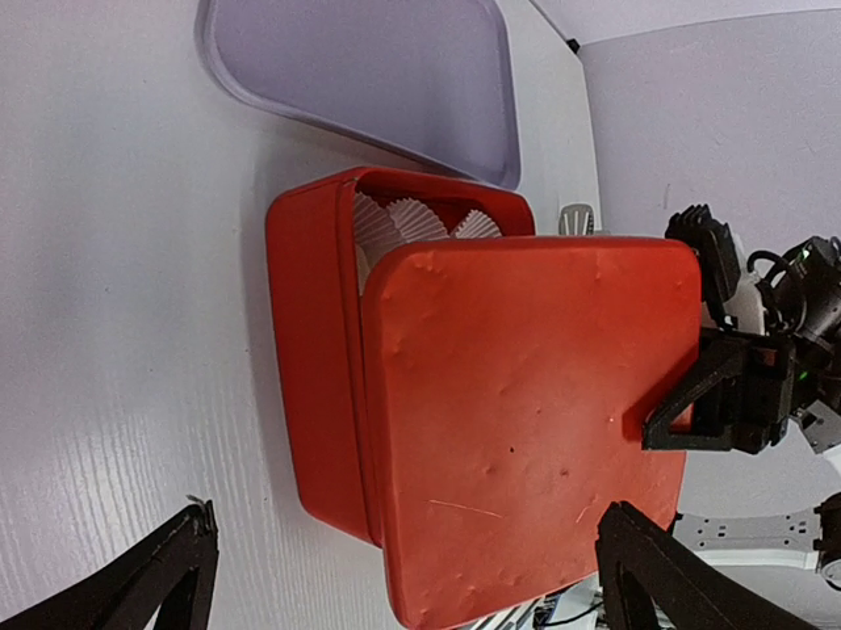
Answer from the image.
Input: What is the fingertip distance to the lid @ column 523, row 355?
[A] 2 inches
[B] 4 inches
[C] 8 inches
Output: [B] 4 inches
